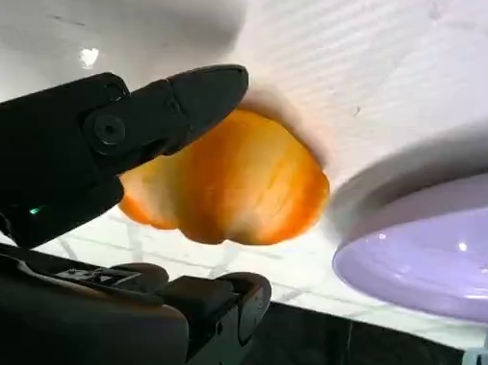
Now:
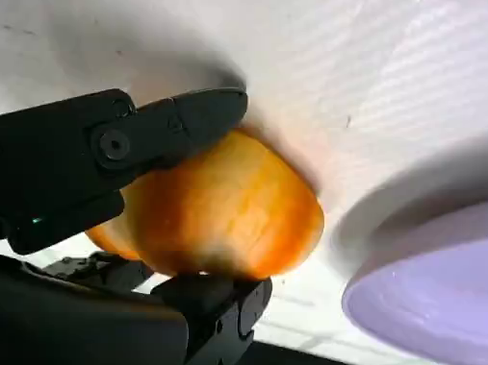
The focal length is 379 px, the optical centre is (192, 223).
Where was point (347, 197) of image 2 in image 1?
[346, 171]
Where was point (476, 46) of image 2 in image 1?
[470, 60]
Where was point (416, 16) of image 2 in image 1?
[427, 35]
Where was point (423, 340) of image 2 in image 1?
[394, 289]
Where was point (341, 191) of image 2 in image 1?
[341, 166]
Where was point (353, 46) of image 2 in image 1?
[372, 53]
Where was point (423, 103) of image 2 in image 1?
[422, 99]
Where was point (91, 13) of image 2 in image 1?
[143, 11]
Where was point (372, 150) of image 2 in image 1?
[374, 134]
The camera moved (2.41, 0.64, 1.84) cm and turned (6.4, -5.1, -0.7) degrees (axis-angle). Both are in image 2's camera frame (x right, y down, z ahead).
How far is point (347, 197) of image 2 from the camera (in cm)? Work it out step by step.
Match in image 1: (346, 171)
Lens distortion: small
Without the rotation = (346, 171) rotated by (-6.4, 5.1, 0.7) degrees = (386, 215)
Shift in x = 386 - 347 = 39 px
Pixels from centre = 386 - 192 = 194 px
Depth = (focal length · move right - pixels from centre · move ahead) / shift = (379 · 2.41 - 194 · 1.84) / 39 = (913.39 - 356.96) / 39 = 556.43 / 39 = 14.3 cm
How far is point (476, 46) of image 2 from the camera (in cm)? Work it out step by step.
Match in image 1: (470, 60)
Lens distortion: small
Without the rotation = (470, 60) rotated by (-6.4, 5.1, 0.7) degrees = (514, 102)
Shift in y = 102 - 46 = 56 px
Pixels from centre = 102 - 223 = -121 px
Depth = (focal length · move down - pixels from centre · move ahead) / shift = (379 · 0.64 - (-121) · 1.84) / 56 = (242.56 - (-222.64)) / 56 = 465.2 / 56 = 8.3 cm
